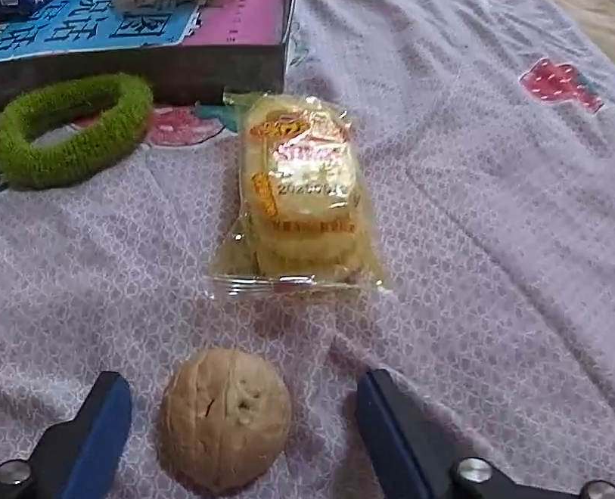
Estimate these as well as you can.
**How far into the scene is the spot at 606,33, counting from the camera?**
About 380 millimeters from the camera.

**From the camera's point of view, is the spot at 555,94 more than 100 millimeters away? True or false?**
True.

**Depth estimate for the spot at 358,344, please.**
It's roughly 135 millimeters from the lens.

